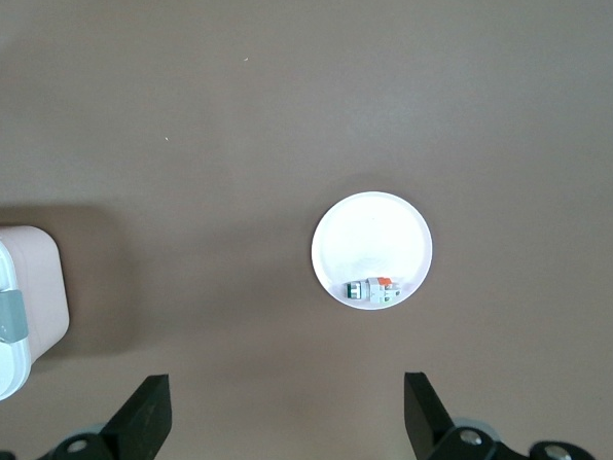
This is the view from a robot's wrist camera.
### Depth to the spot at (549, 279), please. (in inches)
24.8

### what depth is the spot at (526, 385) at
(in inches)
26.0

### Camera-to-spot at (606, 16) range in inches?
22.4

### Can you tell how far the spot at (14, 77) is from the camera in inches?
23.8

